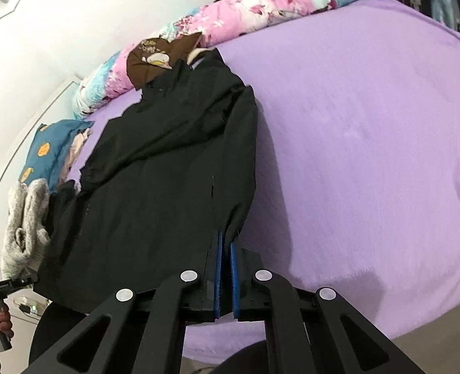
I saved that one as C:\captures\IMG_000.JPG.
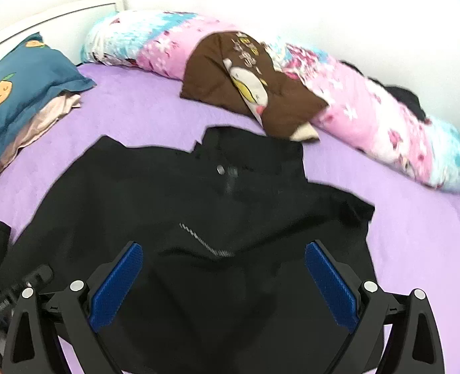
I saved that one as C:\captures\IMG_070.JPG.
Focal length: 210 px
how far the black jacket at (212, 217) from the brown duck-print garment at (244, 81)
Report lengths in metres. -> Approx. 0.394 meters.
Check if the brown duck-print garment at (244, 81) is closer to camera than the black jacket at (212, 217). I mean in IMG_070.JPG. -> No.
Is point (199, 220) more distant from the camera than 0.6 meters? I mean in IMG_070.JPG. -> No.
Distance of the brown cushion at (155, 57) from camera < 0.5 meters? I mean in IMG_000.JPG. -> No.
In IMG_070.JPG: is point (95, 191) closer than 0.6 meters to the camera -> Yes.
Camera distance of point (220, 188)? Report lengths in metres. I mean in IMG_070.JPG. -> Approx. 0.345 meters.
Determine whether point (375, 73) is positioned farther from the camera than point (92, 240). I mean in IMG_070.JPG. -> Yes.
